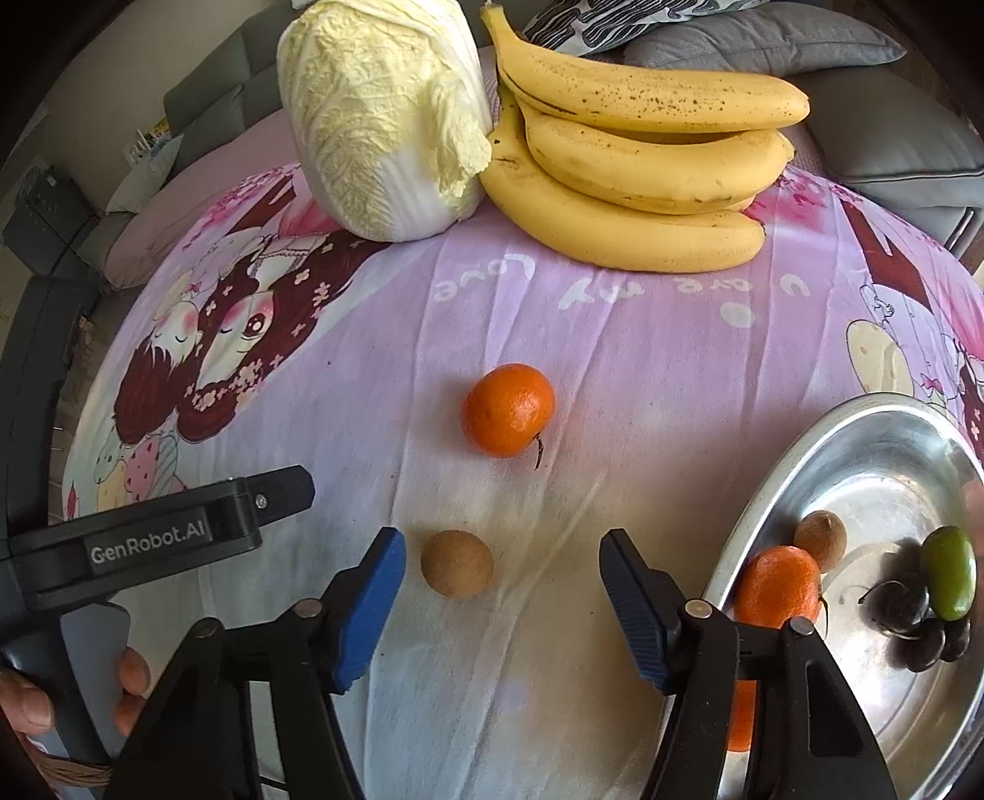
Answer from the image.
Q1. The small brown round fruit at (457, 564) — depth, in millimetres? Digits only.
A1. 123

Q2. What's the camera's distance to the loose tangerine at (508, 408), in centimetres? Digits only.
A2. 13.1

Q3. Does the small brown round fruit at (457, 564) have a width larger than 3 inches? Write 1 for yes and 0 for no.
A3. 0

